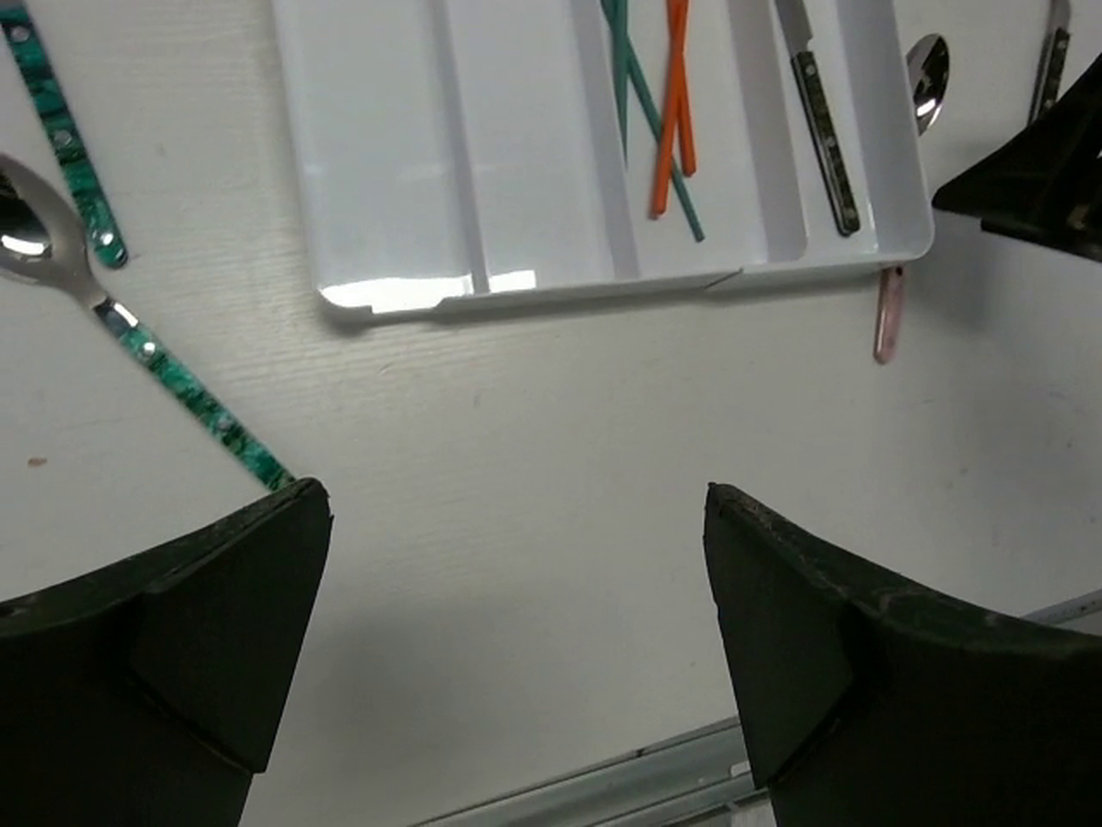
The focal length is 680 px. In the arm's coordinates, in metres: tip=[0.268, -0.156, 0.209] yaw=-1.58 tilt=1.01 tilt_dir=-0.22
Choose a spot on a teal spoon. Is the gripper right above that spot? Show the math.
Teal spoon: pixel (104, 310)
Going straight down, the gripper lands at: (402, 487)
Offset right in the picture ~ -0.135 m
Offset up in the picture ~ 0.079 m
Picture right, in the arm's axes = (cos(yaw), sin(yaw)) = (cos(-1.58), sin(-1.58)) = (-0.009, -1.000)
Picture up, in the arm's axes = (-sin(yaw), cos(yaw)) = (1.000, -0.009)
Move = offset right * picture right + offset up * picture up = -0.135 * (-0.009, -1.000) + 0.079 * (1.000, -0.009) = (0.080, 0.134) m
Target = tip + move = (0.268, -0.156) + (0.080, 0.134) = (0.348, -0.022) m
Length of the move = sqrt(0.080**2 + 0.134**2) = 0.156 m
Lined up (within 0.02 m)? 0.156 >= 0.02, so no
